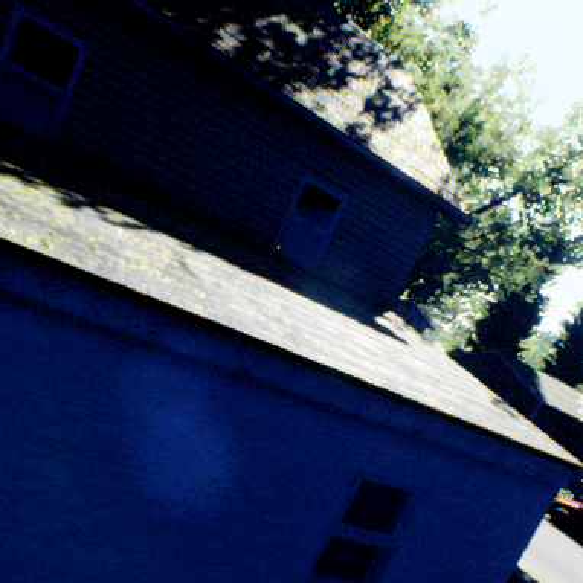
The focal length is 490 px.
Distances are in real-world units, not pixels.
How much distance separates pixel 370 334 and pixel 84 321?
4211 mm

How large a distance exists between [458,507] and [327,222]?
10.3 m

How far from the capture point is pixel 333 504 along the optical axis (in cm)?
487

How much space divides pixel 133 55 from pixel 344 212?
448 centimetres

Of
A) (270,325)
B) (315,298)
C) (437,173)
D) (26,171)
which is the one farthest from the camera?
(437,173)

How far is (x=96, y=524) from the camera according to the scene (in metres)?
3.93

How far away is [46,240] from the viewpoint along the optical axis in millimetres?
3647

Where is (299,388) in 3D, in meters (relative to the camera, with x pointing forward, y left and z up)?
(4.42, -0.07, -0.91)

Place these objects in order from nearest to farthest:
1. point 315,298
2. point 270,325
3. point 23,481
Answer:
point 23,481, point 270,325, point 315,298

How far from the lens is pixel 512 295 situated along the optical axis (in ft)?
160

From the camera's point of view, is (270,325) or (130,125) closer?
(270,325)

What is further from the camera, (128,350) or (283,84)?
(283,84)

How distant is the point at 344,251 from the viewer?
1011cm

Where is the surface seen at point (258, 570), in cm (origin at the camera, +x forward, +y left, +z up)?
(464, 33, -287)

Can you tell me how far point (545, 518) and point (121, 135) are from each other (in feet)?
68.4

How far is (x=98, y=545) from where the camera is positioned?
3958 mm

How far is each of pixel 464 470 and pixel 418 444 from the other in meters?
0.82

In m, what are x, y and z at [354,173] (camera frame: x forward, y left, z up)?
(9.93, -1.20, 2.20)

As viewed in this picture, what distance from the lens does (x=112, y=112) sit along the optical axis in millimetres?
8117

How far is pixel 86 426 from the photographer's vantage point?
149 inches

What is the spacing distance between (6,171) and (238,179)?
460 cm

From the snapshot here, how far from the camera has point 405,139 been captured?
11388 mm

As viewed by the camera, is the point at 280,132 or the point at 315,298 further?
the point at 280,132
